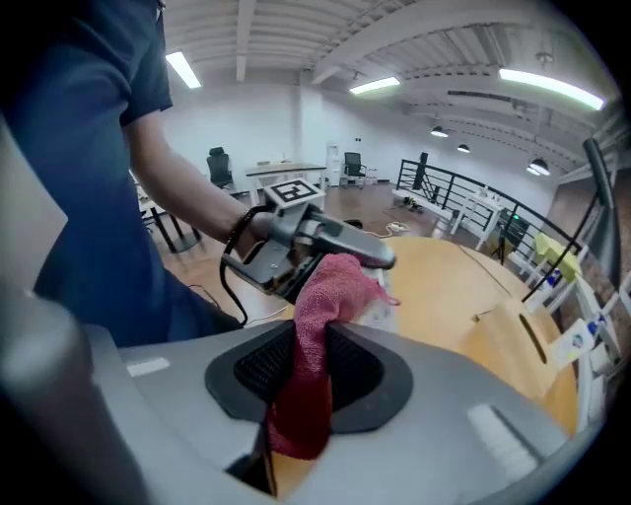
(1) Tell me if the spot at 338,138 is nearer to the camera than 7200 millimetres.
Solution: yes
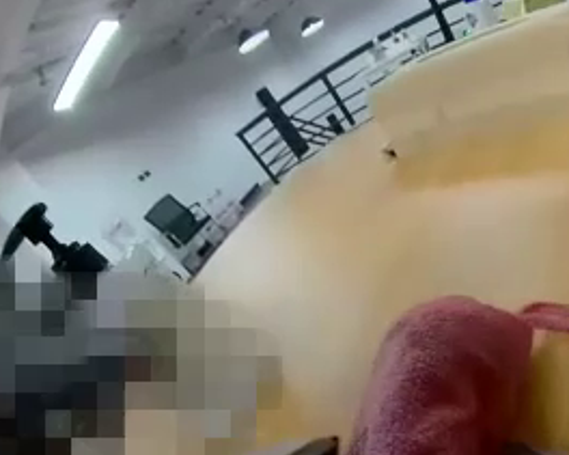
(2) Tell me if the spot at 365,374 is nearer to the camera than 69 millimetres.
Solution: no
